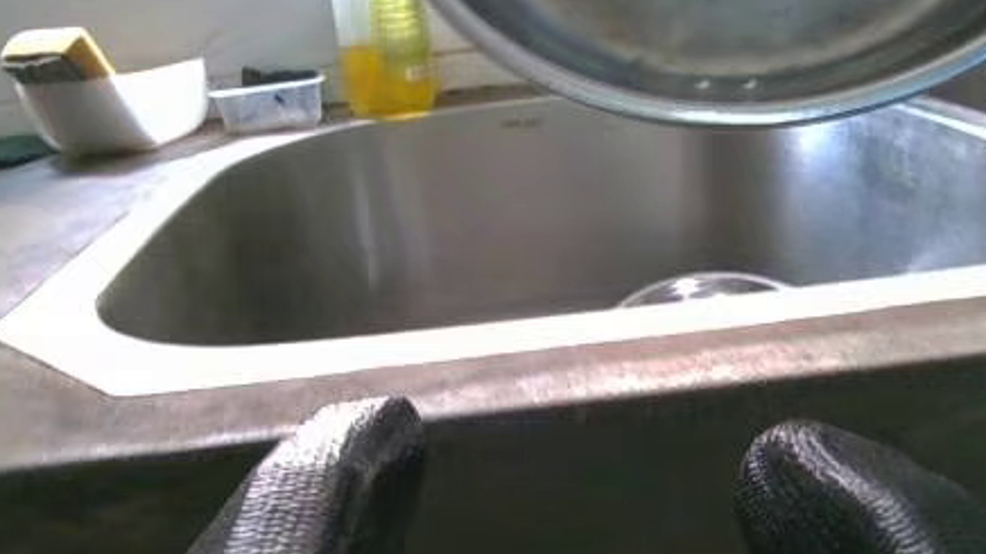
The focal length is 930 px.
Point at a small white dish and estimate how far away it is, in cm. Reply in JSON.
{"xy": [105, 91], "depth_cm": 63.2}
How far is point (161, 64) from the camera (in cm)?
74.4
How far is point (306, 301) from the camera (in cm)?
66.8
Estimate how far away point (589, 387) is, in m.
0.25
